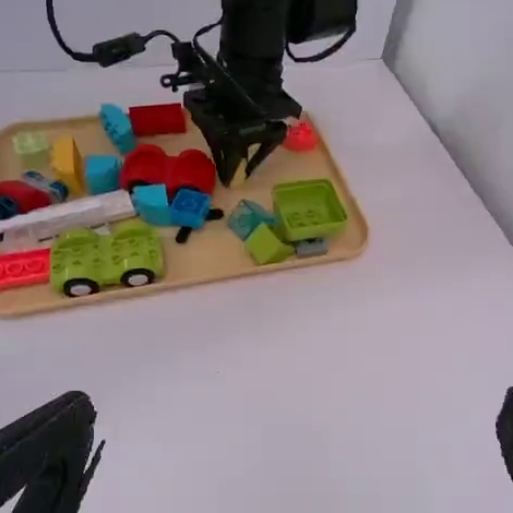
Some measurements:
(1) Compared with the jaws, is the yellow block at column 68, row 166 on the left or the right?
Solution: The yellow block at column 68, row 166? left.
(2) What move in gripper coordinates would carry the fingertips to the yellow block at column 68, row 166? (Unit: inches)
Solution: It's 9.3 inches left, 1.4 inches down and 14.2 inches forward in the gripper's frame.
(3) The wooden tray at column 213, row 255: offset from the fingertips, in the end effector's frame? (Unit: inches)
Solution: The TCP reaches the wooden tray at column 213, row 255 after a tool-frame translation of 3.3 inches left, 4.5 inches down and 12.3 inches forward.
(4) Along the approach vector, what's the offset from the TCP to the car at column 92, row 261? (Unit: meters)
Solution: Approximately 0.268 meters.
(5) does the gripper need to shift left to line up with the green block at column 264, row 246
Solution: Yes.
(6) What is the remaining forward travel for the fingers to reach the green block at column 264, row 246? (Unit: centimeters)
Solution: 30.4 centimeters ahead.
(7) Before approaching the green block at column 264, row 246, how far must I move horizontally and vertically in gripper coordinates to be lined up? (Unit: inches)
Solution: To line the gripper up with the green block at column 264, row 246 in its own frame, it should move 1.3 inches left and 3.9 inches down.
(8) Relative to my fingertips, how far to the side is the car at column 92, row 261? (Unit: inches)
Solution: 7.2 inches left, roughly.
